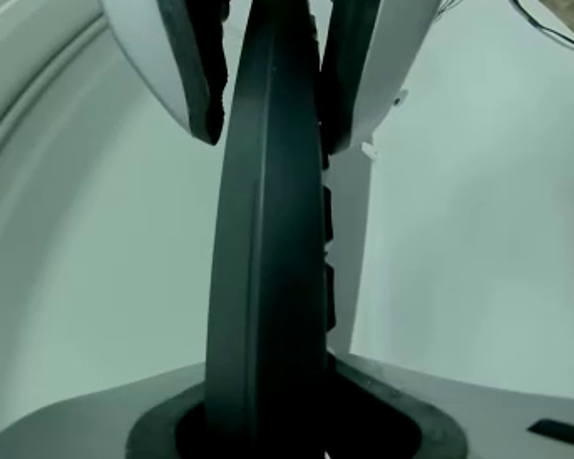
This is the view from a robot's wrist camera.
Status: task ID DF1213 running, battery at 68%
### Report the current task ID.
The current task ID is DF1213.

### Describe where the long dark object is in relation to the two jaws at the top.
Between the two jaws

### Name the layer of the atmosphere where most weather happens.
The troposphere

### What's the spatial distance between the point at column 143, row 205 and the point at column 72, row 322? (in centimeters) Format: JSON
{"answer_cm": 34.2}

### What is the true 3D distance from the point at column 71, row 225 to the point at column 429, row 307? (in centimeters) Format: JSON
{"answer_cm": 80.6}

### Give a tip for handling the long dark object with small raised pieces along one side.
Grip it firmly without crushing the raised pieces

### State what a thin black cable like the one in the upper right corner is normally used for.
Carrying power or data

### Estimate the real-world distance between the point at column 166, row 190 and the keyboard at column 271, row 221. (in centimeters) Format: JSON
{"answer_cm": 65.6}

### Is it more than 10 centimeters from the camera to the keyboard at column 271, row 221? Format: JSON
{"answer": false}

